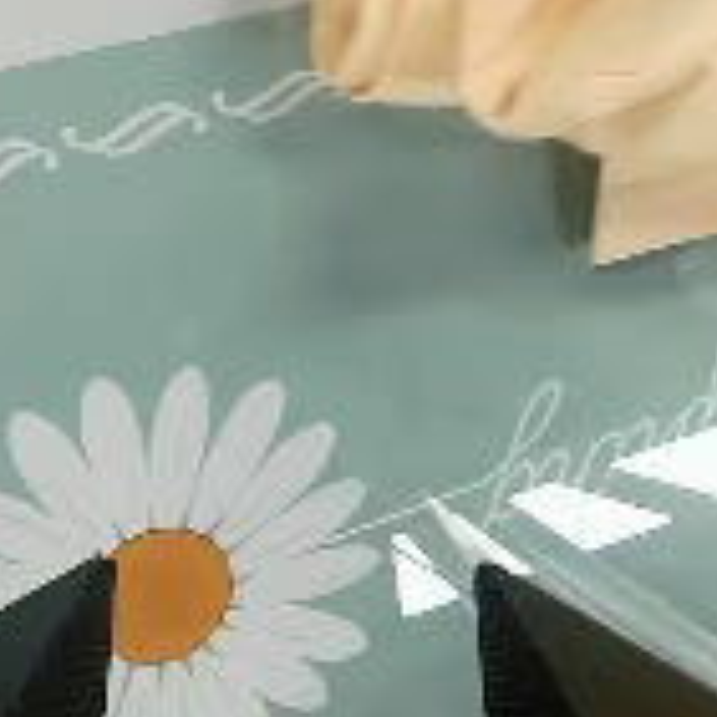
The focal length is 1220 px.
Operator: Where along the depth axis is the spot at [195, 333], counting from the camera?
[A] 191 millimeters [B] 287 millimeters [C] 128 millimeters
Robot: [B] 287 millimeters
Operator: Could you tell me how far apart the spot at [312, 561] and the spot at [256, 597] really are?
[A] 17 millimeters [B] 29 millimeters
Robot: [A] 17 millimeters
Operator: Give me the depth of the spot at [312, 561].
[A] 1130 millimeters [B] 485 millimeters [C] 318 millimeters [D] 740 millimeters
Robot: [C] 318 millimeters
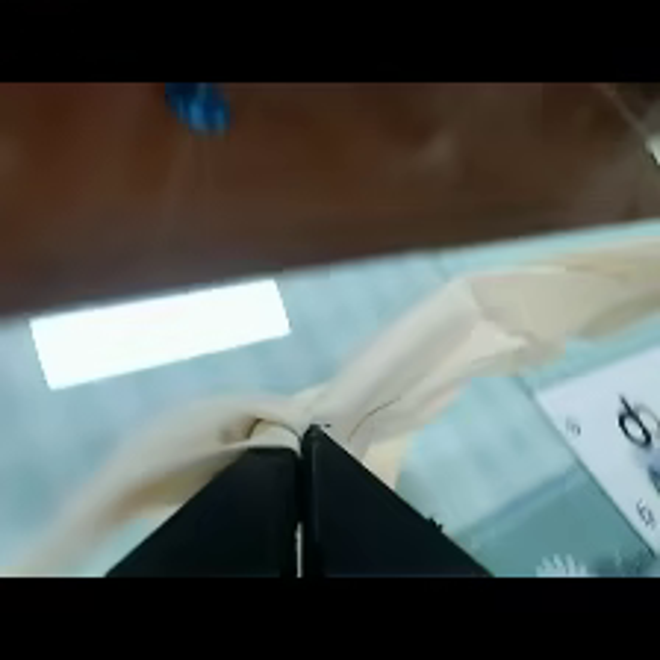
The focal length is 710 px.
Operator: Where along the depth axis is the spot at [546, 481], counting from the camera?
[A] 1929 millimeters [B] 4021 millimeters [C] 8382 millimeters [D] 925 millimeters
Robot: [D] 925 millimeters
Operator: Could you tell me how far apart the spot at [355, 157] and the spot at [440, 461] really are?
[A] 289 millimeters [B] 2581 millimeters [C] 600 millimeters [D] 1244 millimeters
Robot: [C] 600 millimeters
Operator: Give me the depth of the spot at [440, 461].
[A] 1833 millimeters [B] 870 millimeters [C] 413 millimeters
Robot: [B] 870 millimeters
